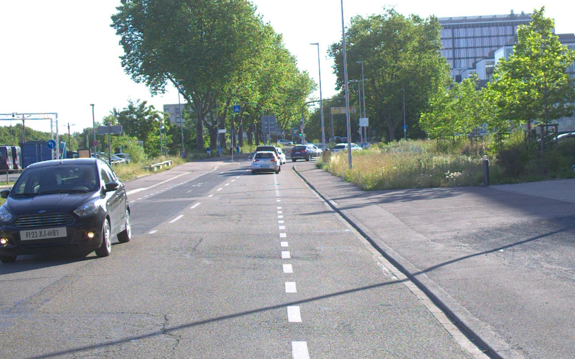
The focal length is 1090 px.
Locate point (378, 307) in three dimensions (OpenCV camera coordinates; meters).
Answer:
(0.88, 1.23, 10.59)

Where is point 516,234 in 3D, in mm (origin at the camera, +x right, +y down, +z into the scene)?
(3593, 856, 17154)

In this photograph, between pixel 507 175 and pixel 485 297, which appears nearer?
pixel 485 297

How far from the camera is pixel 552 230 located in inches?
673

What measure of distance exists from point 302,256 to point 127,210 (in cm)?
388

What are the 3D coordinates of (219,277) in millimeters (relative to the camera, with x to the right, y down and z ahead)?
(-787, 1133, 12654)

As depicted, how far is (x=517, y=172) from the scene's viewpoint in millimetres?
36098

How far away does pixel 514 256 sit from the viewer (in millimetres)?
13969

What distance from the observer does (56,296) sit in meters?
11.1

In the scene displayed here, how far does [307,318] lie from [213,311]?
0.91 m

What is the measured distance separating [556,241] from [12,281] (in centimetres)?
745

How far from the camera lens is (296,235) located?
60.9 feet

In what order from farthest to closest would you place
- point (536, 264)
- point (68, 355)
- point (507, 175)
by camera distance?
point (507, 175) > point (536, 264) > point (68, 355)

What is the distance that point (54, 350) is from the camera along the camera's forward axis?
841 cm

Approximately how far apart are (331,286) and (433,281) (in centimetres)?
118

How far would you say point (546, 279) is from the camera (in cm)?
1164

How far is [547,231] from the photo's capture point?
56.3 ft

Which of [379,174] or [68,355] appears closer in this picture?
[68,355]

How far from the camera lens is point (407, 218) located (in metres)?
21.8

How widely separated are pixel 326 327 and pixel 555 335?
1.93 metres

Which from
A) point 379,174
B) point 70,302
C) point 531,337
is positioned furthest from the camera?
point 379,174

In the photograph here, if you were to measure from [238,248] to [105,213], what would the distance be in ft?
7.15

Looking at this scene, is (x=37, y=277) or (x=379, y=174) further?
(x=379, y=174)
